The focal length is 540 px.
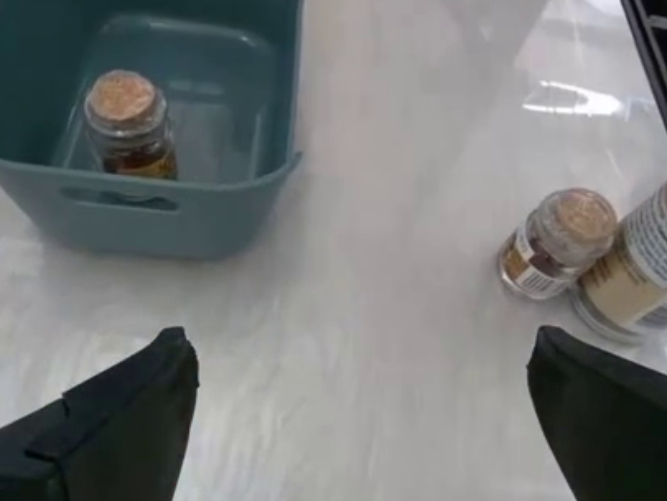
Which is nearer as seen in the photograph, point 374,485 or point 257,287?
point 374,485

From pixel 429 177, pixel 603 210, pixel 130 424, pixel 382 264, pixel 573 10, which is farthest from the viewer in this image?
pixel 573 10

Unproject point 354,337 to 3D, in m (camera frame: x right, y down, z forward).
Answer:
(0.010, 0.044, 0.270)

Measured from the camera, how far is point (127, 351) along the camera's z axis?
24.3 cm

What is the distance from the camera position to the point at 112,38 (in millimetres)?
333

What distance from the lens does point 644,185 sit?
36.9 cm

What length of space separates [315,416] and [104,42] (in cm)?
26.2

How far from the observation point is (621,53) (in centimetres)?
44.5

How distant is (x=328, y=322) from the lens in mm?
272

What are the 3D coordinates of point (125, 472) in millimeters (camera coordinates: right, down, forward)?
(-29, 31, 71)

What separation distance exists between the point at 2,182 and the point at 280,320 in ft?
0.446

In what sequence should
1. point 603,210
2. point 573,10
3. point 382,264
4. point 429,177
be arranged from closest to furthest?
point 603,210 < point 382,264 < point 429,177 < point 573,10

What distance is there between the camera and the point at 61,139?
28.9 centimetres

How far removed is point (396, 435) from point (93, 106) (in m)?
0.205

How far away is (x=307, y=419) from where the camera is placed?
0.801 feet

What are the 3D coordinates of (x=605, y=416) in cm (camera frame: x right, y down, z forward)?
(4.2, 2.6, 8.3)

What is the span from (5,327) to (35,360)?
22mm

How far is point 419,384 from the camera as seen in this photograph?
0.866 ft

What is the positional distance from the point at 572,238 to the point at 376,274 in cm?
9.9

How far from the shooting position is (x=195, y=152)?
0.305m

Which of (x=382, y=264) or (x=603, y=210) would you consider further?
(x=382, y=264)

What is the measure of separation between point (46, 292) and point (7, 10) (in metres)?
0.131

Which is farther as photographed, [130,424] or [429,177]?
[429,177]
